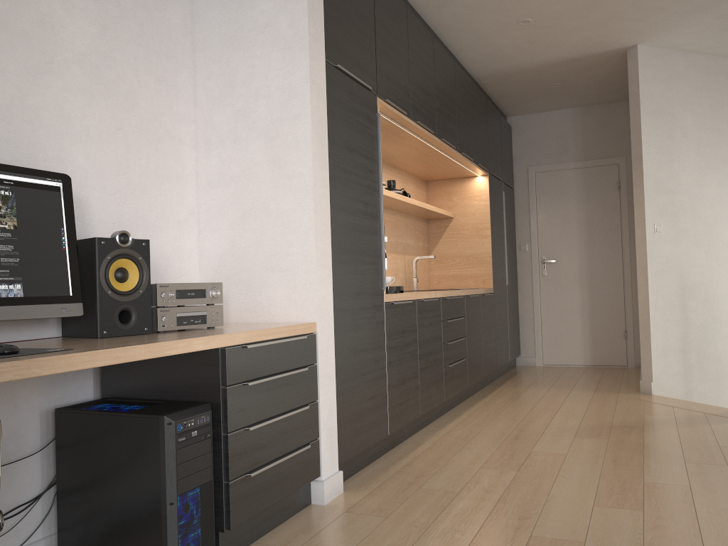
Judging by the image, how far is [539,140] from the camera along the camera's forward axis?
6732 millimetres

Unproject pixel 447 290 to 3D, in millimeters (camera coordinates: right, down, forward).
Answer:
(632, 132, 4769)

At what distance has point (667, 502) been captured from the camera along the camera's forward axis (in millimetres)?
2483

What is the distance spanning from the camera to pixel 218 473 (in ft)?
6.72

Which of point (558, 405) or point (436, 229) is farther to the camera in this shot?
point (436, 229)

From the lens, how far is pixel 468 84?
5174mm

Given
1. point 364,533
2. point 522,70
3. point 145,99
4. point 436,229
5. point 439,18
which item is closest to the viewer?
point 364,533

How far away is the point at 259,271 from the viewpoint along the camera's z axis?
2734 millimetres

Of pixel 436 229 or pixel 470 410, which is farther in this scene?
pixel 436 229

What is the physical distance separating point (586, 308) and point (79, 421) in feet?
18.2

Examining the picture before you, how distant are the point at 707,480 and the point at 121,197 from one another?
272 centimetres

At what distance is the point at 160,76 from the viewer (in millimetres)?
2685

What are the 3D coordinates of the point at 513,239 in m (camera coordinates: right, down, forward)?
(1.59, -0.36, 6.68)

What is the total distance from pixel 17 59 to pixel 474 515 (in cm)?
228

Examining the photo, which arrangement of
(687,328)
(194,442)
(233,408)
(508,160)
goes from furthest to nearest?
(508,160) → (687,328) → (233,408) → (194,442)

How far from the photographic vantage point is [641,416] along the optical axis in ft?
13.3

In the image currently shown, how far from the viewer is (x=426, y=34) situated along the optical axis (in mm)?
4179

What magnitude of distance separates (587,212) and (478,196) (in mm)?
1492

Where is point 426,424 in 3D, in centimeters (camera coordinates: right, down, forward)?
(39, 96, 399)

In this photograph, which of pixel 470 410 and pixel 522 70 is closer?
pixel 470 410

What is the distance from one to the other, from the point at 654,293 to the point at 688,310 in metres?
0.37

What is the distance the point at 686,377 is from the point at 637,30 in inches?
105

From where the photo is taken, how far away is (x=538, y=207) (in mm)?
6728
